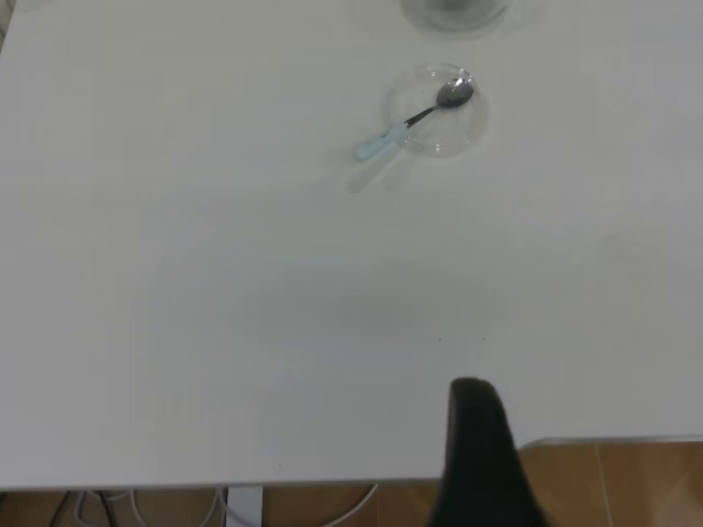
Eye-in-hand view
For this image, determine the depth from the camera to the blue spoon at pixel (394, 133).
22.1 inches
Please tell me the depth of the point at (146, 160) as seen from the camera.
21.8 inches
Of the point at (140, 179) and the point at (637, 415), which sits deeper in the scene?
The point at (140, 179)
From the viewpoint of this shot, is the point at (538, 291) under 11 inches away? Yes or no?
No
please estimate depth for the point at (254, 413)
18.3 inches
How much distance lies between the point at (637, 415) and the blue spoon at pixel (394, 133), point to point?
11.2 inches
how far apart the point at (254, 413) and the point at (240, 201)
6.8 inches
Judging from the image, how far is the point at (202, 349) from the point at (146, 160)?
6.8 inches
